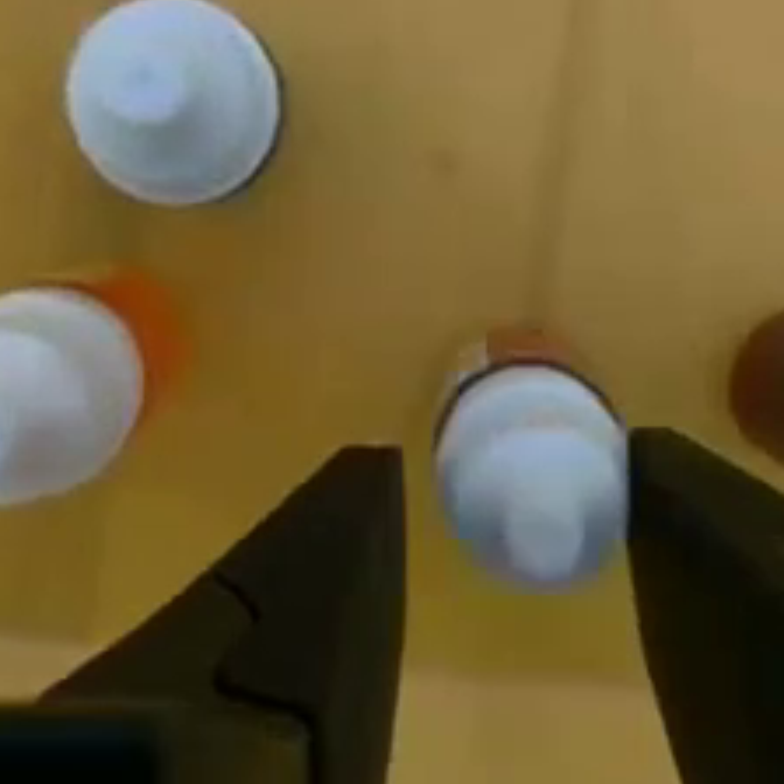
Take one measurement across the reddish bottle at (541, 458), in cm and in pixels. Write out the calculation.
Actual span ≈ 1.7 cm
Opposite edges: (435, 458), (624, 458)
Span in the image = 624 − 435 = 189 px
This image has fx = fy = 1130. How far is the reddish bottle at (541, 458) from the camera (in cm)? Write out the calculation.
Distance from the camera = focal length × actual span / span in the image = 1130 × 1.7 / 189 = 10.2 cm
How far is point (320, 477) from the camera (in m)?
0.09
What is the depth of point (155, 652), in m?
0.06
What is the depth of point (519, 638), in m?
0.13
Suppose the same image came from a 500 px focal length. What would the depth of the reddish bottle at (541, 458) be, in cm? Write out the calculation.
Distance from the camera = focal length × actual span / span in the image = 500 × 1.7 / 189 = 4.5 cm
